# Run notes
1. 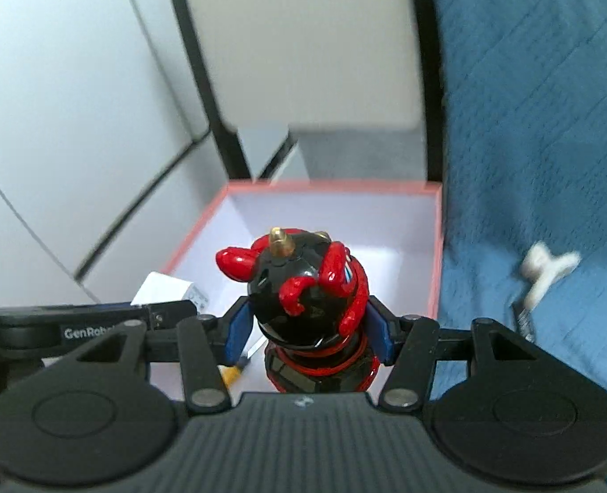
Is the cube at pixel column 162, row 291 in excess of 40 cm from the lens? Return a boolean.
False

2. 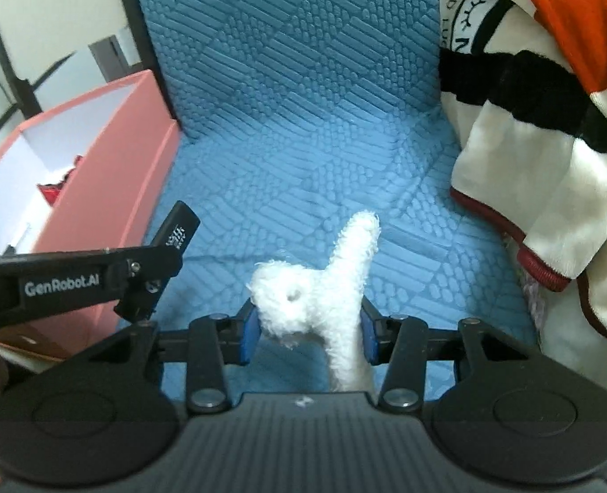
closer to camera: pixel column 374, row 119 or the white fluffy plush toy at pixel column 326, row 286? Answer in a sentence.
Between pixel column 374, row 119 and the white fluffy plush toy at pixel column 326, row 286, the one more in the foreground is the white fluffy plush toy at pixel column 326, row 286.

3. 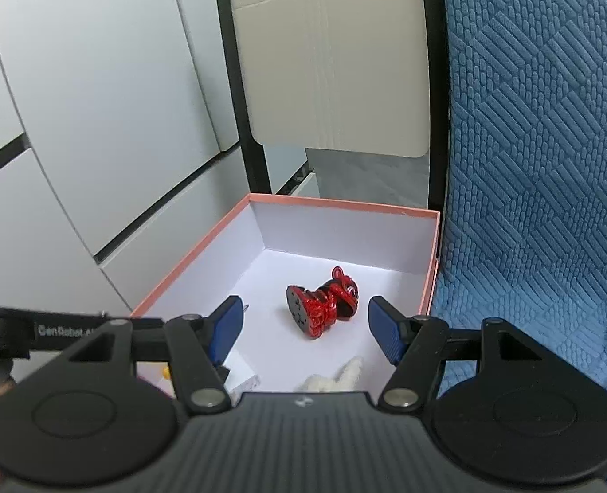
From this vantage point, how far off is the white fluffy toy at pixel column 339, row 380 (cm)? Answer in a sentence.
The range from the camera to the white fluffy toy at pixel column 339, row 380 is 36.9 cm.

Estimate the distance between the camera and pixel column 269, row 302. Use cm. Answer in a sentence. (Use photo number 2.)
Relative to the camera, pixel column 269, row 302 sits at a depth of 12.9 cm.

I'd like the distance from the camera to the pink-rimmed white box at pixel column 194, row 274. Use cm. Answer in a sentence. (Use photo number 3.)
The pink-rimmed white box at pixel column 194, row 274 is at a depth of 45.2 cm.

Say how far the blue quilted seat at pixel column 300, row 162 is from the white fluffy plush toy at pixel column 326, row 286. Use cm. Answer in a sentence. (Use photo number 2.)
The distance separating the blue quilted seat at pixel column 300, row 162 and the white fluffy plush toy at pixel column 326, row 286 is roughly 25.8 cm.

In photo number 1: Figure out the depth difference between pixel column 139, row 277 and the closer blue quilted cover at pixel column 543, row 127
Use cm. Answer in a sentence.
Along the optical axis, pixel column 139, row 277 is offset behind the blue quilted cover at pixel column 543, row 127 by 29.0 cm.

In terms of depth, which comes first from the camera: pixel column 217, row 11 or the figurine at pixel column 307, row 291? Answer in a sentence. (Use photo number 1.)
Between the figurine at pixel column 307, row 291 and pixel column 217, row 11, the nearer to the camera turns out to be the figurine at pixel column 307, row 291.

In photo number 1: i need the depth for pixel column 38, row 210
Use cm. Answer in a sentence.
Pixel column 38, row 210 lies at roughly 36.1 cm from the camera.

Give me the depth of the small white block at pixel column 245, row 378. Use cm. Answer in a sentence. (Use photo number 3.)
The camera sees the small white block at pixel column 245, row 378 at a depth of 37.6 cm.

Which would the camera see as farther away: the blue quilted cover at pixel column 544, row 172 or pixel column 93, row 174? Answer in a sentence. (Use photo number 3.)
Between the blue quilted cover at pixel column 544, row 172 and pixel column 93, row 174, the greater distance from the camera belongs to pixel column 93, row 174.

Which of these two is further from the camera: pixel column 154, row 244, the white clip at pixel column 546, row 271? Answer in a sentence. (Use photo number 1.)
Seen from the camera, of pixel column 154, row 244 and the white clip at pixel column 546, row 271 the further one is pixel column 154, row 244.

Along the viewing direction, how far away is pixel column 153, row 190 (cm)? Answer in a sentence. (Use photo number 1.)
The estimated depth of pixel column 153, row 190 from the camera is 55.8 cm.

